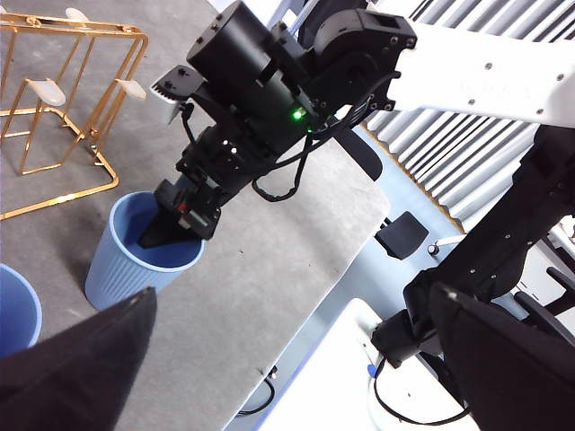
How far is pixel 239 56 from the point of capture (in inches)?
11.62

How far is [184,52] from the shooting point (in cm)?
80.0

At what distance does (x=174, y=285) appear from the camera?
46.0cm

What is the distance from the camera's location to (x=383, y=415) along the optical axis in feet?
1.743

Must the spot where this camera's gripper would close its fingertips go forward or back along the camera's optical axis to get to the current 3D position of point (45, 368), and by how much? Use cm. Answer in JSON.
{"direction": "back", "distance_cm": 5.0}

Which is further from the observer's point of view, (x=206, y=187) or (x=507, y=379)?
(x=206, y=187)

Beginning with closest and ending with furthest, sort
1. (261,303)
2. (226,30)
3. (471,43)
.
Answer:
(226,30) < (471,43) < (261,303)

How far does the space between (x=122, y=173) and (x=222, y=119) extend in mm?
246

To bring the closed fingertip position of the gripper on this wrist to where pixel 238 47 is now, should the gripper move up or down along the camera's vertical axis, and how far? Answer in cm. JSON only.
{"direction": "up", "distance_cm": 14.8}

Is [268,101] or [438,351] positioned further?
[438,351]

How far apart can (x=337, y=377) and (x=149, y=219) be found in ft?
1.020

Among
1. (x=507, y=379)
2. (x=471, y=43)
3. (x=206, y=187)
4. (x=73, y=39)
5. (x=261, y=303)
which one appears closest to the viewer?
(x=507, y=379)

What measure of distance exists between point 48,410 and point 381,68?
294mm

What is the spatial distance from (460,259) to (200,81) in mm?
367

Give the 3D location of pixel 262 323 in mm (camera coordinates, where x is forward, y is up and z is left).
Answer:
(500, -132, 39)

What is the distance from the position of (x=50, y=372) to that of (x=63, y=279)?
35.3 cm

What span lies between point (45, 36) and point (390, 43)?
0.533m

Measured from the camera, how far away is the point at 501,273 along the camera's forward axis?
0.490 metres

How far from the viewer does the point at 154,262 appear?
1.321 ft

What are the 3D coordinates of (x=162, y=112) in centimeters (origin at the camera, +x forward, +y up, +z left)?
(32.5, 8.2, 10.5)

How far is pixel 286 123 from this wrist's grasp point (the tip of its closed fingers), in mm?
224

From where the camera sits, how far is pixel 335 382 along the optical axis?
0.518m

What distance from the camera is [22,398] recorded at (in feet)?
0.247

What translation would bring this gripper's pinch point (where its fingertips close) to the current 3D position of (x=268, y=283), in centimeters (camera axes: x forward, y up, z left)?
(41.8, -6.4, 3.5)

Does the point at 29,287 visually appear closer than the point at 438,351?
Yes

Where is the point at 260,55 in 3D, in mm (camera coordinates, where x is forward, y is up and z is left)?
(300, 118, 25)

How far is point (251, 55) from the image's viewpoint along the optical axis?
297 mm
